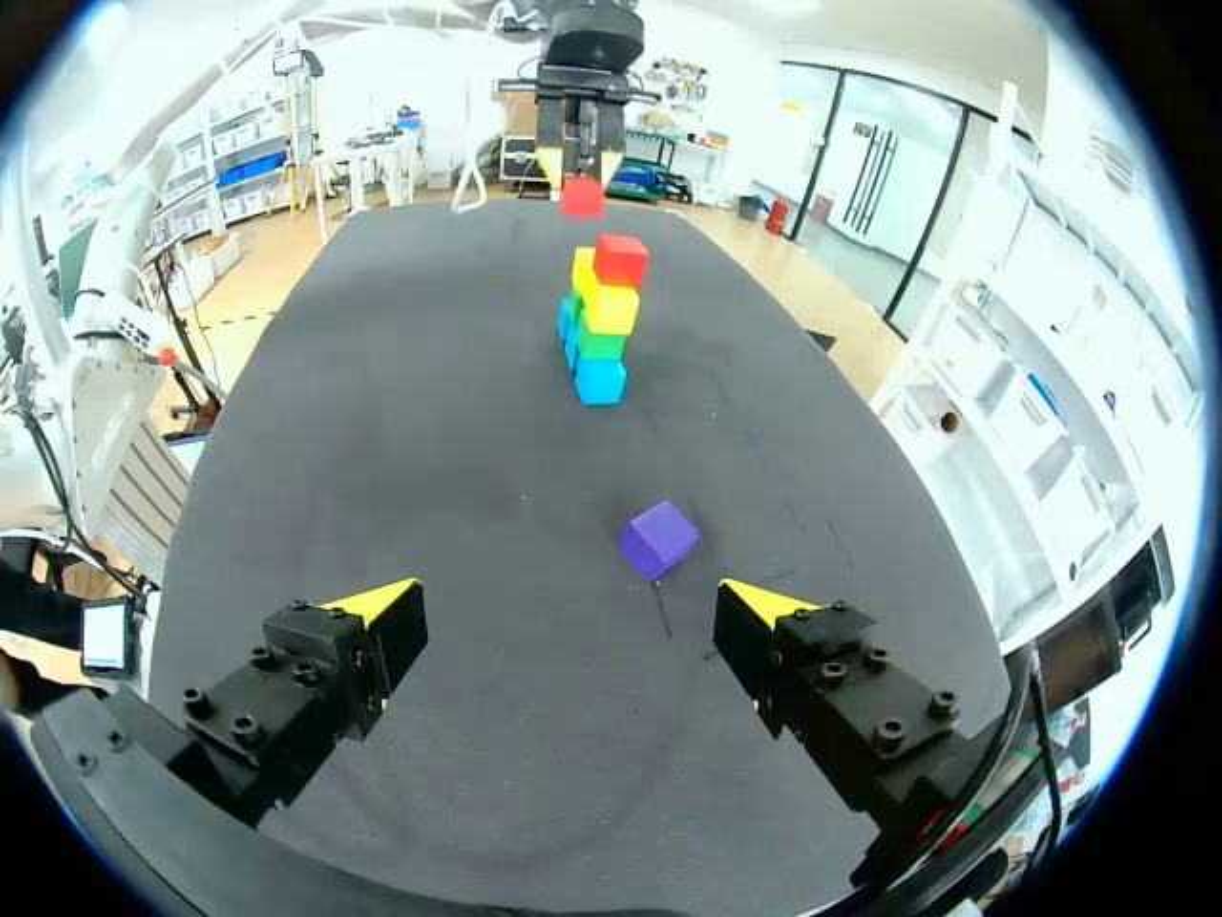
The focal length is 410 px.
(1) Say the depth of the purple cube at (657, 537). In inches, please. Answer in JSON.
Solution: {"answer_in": 8.3}
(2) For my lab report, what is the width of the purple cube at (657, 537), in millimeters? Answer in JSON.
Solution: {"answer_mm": 40}
